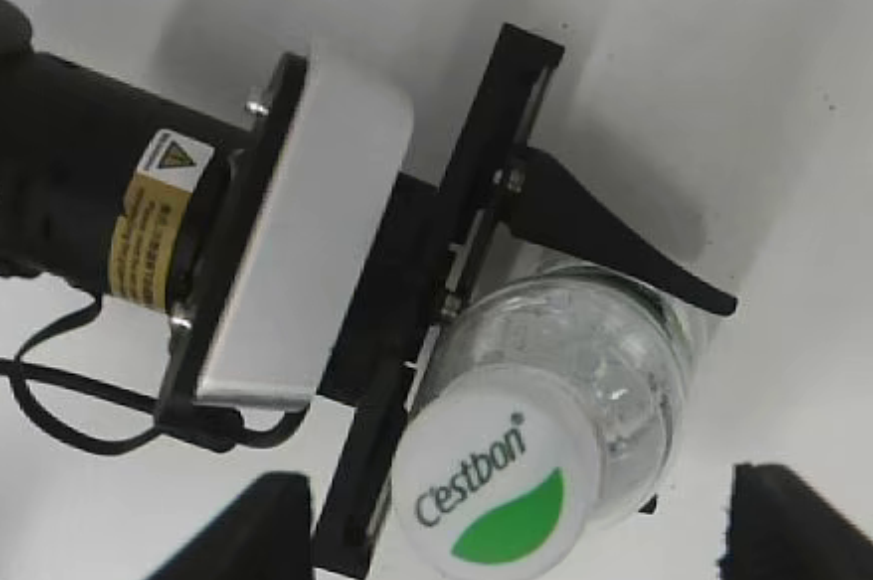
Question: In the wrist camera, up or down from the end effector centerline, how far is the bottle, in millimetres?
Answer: up: 3 millimeters

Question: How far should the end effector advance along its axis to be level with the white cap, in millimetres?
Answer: about 24 millimeters

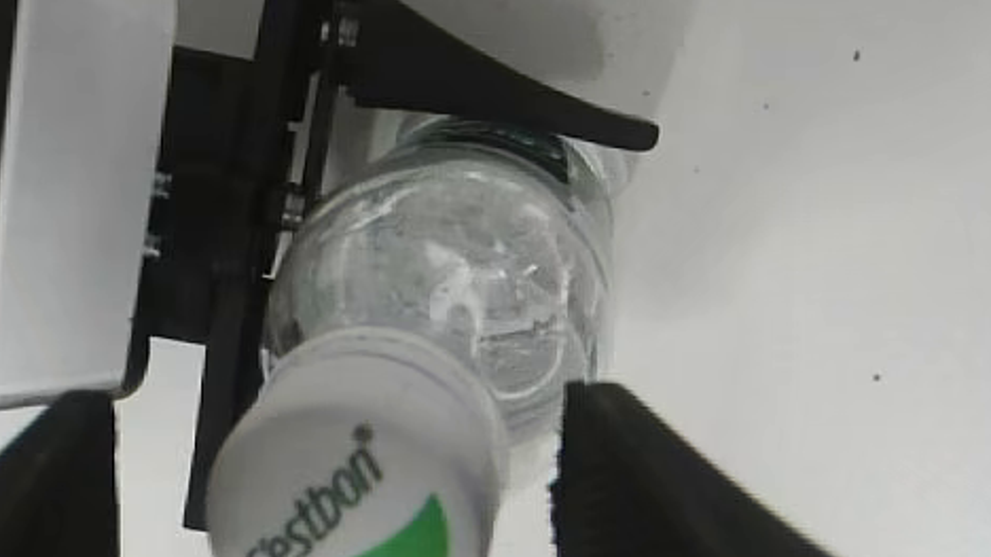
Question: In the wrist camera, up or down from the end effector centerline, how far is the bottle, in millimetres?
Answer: up: 5 millimeters

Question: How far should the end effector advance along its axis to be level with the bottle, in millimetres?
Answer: about 33 millimeters

